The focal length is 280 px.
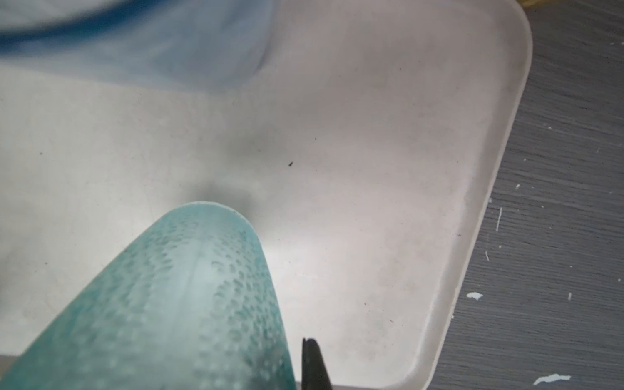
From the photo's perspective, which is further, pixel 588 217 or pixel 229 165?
pixel 588 217

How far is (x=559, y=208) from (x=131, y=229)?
288mm

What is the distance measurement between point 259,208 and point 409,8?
138mm

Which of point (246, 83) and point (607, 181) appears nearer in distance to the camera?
point (246, 83)

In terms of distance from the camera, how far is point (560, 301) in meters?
0.22

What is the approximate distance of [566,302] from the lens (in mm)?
225

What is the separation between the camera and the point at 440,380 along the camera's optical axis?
226mm

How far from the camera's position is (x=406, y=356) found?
0.21 m

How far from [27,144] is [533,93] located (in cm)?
29.9

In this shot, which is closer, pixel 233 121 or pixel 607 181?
pixel 233 121

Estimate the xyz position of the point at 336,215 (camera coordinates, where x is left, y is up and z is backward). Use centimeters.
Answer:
(-1.6, -1.2, -17.9)

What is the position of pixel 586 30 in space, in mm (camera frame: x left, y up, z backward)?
(-173, 97, -179)

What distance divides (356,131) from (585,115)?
0.16m

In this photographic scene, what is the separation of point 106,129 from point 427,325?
0.24 metres

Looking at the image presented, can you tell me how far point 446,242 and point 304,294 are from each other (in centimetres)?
10.3

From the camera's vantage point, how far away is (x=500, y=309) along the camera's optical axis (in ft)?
0.71

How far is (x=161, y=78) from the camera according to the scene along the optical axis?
0.480 feet

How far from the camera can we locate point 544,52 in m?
0.18

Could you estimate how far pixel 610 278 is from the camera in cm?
22.4

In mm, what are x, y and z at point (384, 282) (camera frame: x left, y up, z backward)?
(-50, -57, -196)

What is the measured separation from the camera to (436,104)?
173 millimetres
